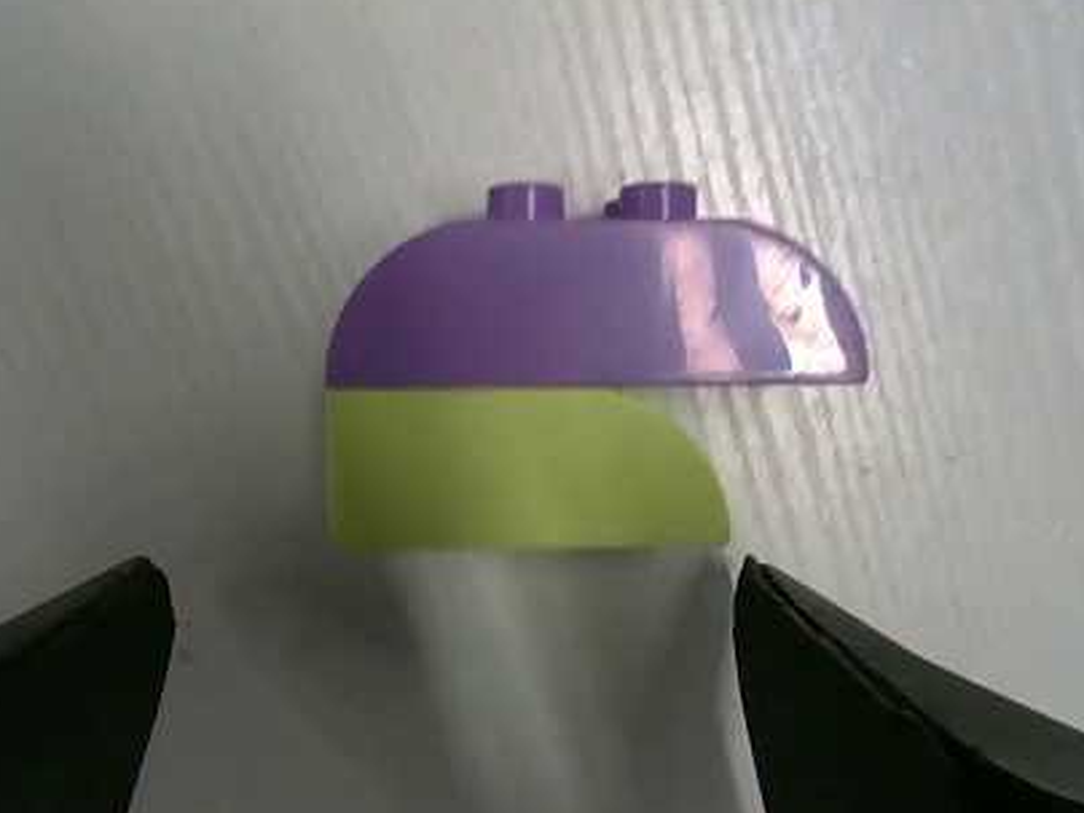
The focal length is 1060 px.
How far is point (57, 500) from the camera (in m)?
0.15
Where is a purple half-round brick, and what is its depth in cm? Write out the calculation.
Pixel: (527, 296)
Endpoints: (357, 287), (834, 281)
Apparent size = sqrt((834 - 357)^2 + (287 - 281)^2) = 477 px
True size ≈ 5.5 cm
Distance = focal length * true size / apparent size = 1060 * 5.5 / 477 = 12.2 cm
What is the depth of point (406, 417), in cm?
12.2
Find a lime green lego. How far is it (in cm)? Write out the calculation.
Pixel: (436, 468)
Endpoints: (331, 469), (712, 469)
Apparent size = 712 - 331 = 381 px
True size ≈ 4.5 cm
Distance = focal length * true size / apparent size = 1060 * 4.5 / 381 = 12.5 cm
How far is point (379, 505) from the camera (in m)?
0.12
